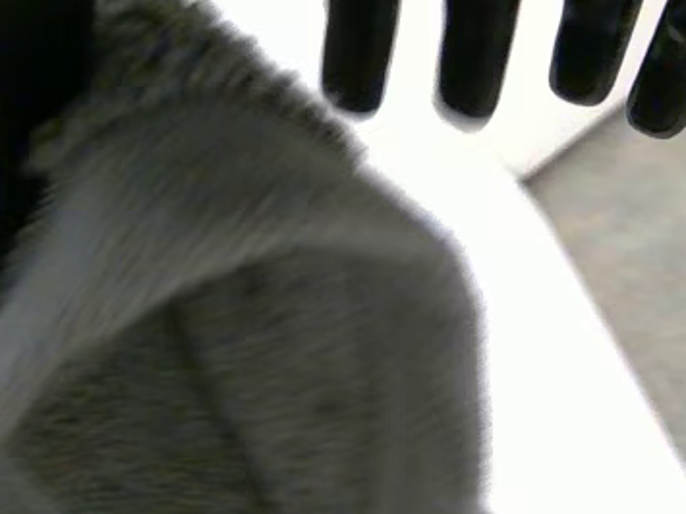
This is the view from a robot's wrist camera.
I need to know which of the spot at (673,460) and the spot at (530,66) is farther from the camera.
I think the spot at (530,66).
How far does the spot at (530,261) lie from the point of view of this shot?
Roughly 65.6 centimetres.
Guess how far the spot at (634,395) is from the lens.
Roughly 63.0 centimetres from the viewpoint.
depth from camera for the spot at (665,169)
73.9 centimetres.
